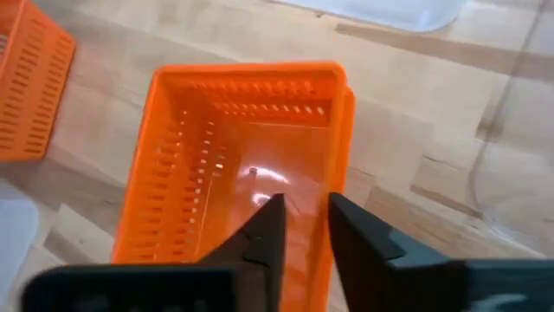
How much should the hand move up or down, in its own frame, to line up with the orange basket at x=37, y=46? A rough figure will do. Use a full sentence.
For the arm to point straight at the orange basket at x=37, y=46, its up/down shift in the gripper frame is 0.06 m up.
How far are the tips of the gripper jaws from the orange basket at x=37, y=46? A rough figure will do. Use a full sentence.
Distance from the claw tips to the orange basket at x=37, y=46 is estimated at 0.30 m.
